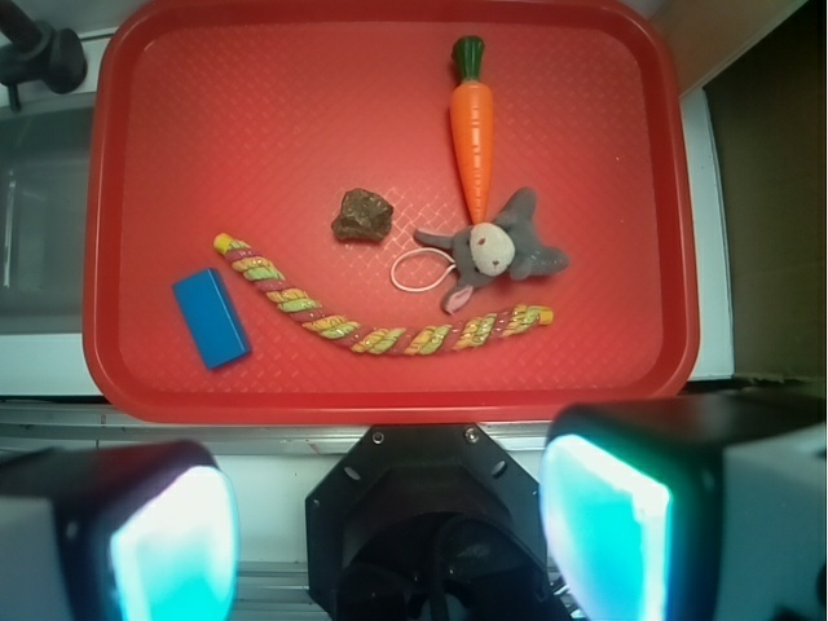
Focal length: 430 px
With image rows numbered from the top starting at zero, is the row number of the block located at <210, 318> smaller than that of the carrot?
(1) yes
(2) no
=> 2
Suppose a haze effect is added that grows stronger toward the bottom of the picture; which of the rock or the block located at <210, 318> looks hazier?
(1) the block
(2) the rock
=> 1
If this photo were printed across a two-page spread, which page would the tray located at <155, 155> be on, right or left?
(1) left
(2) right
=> 1
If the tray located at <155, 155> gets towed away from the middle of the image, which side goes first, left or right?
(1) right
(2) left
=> 2
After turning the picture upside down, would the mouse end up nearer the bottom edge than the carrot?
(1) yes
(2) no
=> 2
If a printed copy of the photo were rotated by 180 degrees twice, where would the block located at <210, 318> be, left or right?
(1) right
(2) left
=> 2
